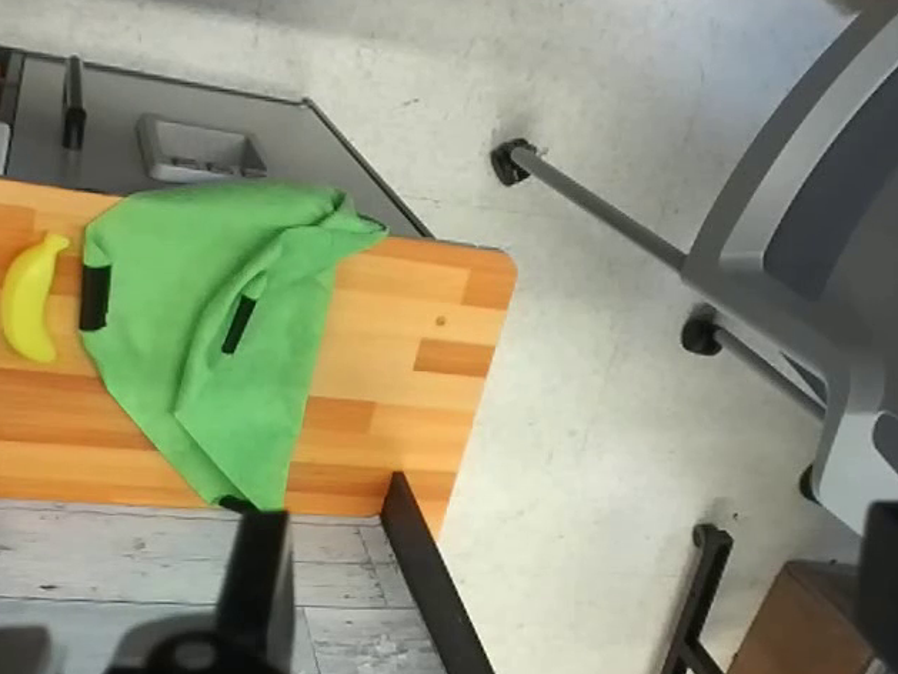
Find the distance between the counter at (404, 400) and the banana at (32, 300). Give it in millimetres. Roughly 275 millimetres in a straight line.
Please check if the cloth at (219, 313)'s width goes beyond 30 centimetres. no
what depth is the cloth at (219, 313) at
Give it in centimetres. About 70.5 centimetres from the camera.
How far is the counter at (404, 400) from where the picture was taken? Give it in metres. 0.799 metres, roughly.
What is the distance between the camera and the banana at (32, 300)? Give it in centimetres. Approximately 70.6 centimetres.
